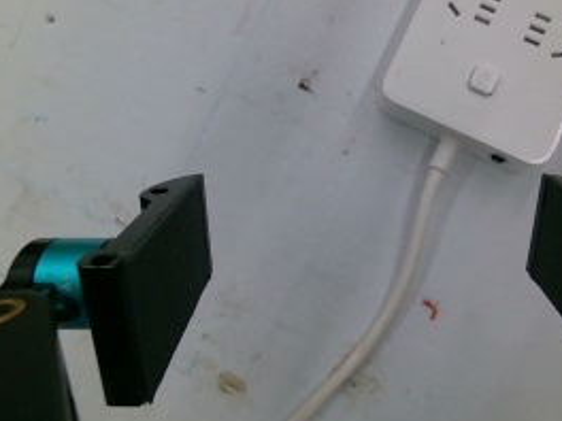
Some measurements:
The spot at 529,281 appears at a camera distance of 22.5 centimetres.
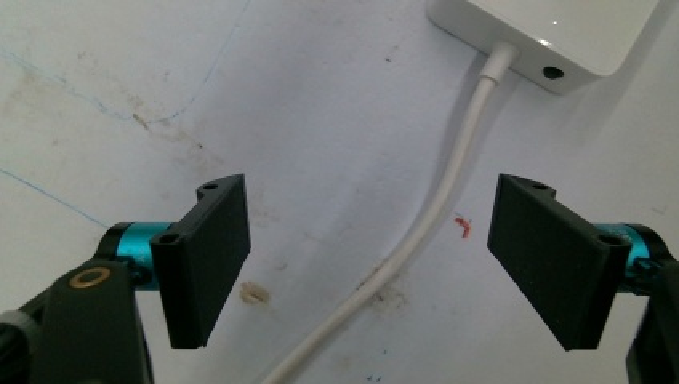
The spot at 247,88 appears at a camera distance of 17.6 centimetres.
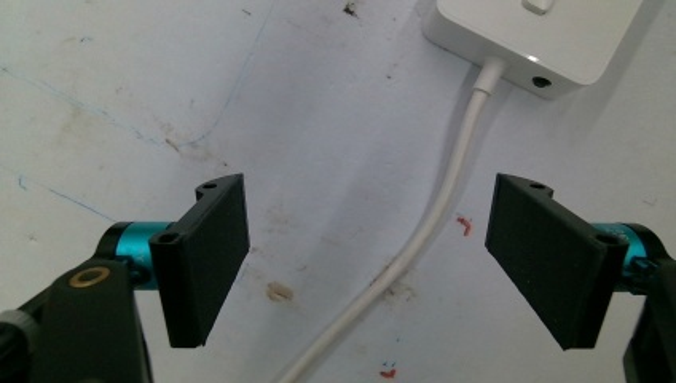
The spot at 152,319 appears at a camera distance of 20.5 centimetres.
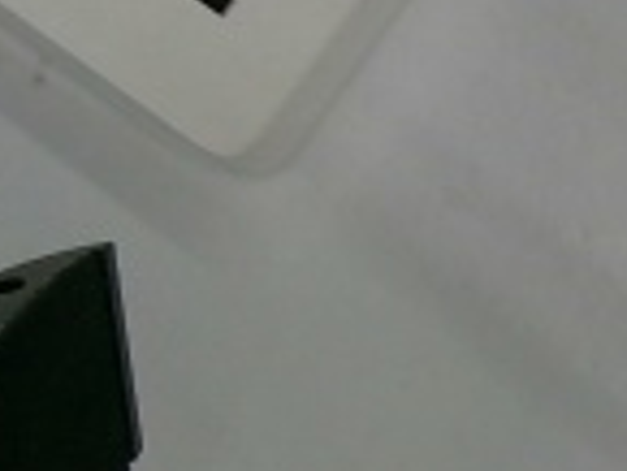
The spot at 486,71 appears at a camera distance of 23.1 centimetres.
